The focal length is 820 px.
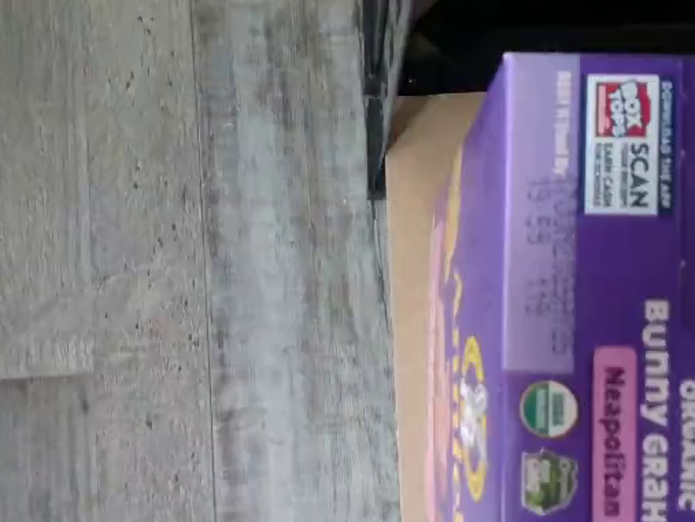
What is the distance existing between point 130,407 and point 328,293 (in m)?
0.113

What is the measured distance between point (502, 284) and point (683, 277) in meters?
0.031

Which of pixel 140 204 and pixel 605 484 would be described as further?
pixel 140 204

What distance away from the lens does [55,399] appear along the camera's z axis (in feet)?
1.346

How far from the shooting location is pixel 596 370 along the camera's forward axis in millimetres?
143

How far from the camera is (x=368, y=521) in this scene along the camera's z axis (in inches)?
16.03

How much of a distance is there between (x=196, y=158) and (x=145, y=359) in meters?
0.105

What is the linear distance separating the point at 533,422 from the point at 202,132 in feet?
1.039

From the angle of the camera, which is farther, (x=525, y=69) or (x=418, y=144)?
(x=418, y=144)

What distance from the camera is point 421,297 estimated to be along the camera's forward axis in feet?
1.124

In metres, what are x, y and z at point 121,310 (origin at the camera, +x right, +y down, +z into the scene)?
(-0.113, 0.025, 0.415)

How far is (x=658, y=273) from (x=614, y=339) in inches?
0.54

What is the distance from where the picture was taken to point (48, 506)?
40.5 centimetres

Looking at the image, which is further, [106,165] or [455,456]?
[106,165]

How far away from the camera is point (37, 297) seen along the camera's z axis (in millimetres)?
415

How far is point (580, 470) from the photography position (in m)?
0.141

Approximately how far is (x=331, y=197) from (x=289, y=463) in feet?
0.445

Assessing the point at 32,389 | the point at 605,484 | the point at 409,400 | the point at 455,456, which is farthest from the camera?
the point at 32,389

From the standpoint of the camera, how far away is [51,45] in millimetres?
429

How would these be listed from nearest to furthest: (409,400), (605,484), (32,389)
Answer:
(605,484), (409,400), (32,389)

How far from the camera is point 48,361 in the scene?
16.22 inches

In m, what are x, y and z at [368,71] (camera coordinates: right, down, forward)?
(0.010, -0.095, 0.419)

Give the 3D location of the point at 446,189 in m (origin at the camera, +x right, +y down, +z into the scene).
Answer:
(0.031, -0.023, 0.264)
